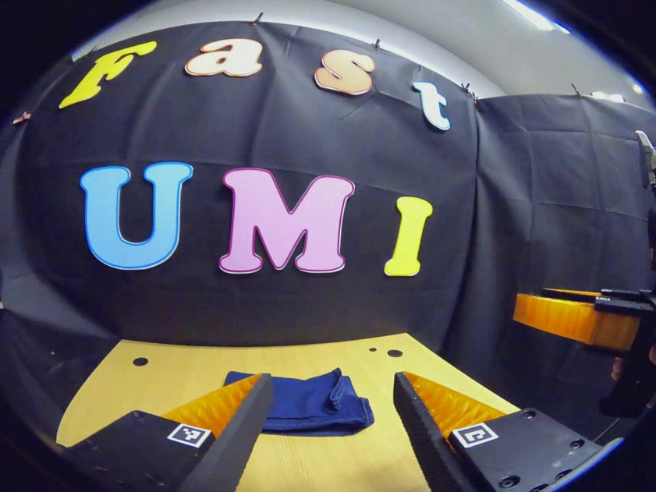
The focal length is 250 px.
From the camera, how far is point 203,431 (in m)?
0.057

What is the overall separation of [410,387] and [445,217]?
2.543ft

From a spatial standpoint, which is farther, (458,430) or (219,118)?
(219,118)

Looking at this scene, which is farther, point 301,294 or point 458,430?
point 301,294

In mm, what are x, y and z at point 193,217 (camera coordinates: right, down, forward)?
(-319, -81, 528)

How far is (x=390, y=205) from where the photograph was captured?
0.704 metres

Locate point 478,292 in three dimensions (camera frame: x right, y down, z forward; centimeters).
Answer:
(58.7, 19.3, 83.0)

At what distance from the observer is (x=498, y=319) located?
78.8cm

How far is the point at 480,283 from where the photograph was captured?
0.828m

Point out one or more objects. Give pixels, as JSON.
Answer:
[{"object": "wooden table", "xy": [319, 478]}]

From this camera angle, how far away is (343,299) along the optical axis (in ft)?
2.301

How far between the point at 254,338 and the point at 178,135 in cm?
64.4

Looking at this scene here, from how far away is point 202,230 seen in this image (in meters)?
0.544

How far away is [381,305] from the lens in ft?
2.440

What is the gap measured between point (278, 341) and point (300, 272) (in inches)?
9.75

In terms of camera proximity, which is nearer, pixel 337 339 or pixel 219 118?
pixel 219 118

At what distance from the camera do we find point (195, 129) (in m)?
0.459

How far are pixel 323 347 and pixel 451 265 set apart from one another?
54.9 centimetres
